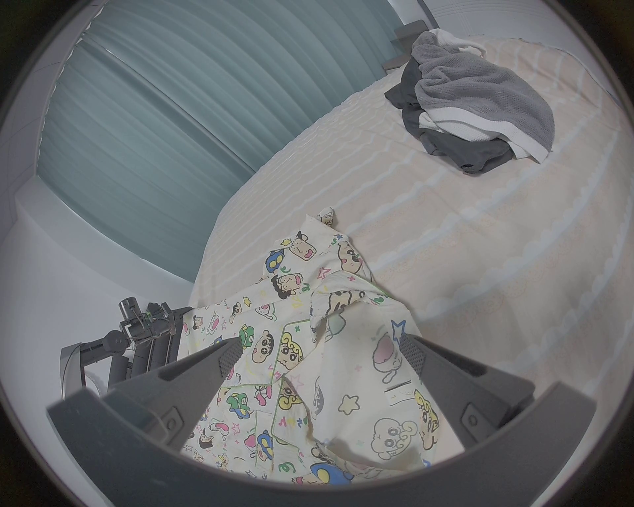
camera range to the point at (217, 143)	99.9 centimetres.
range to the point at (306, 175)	47.8 centimetres.
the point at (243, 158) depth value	113.3 centimetres.
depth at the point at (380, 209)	24.3 centimetres.
